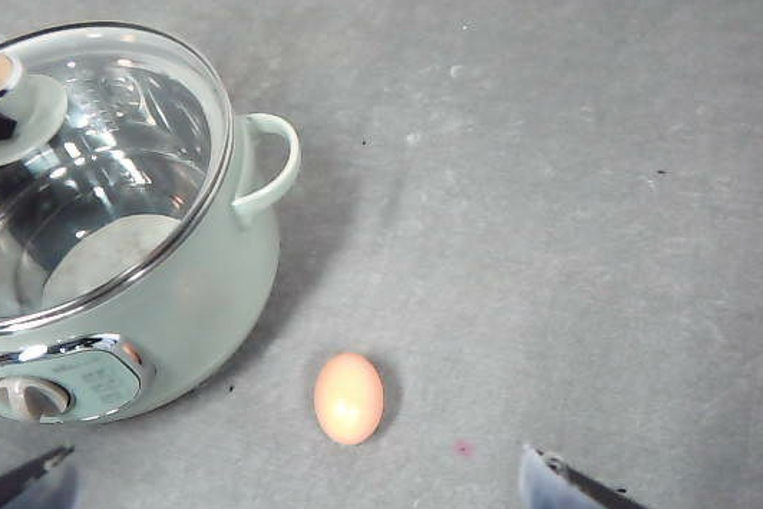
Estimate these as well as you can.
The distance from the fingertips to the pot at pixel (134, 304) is 0.231 meters.
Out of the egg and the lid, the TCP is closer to the egg.
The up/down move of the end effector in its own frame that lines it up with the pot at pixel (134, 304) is 0.034 meters down.
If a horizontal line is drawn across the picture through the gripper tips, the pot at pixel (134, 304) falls above it.
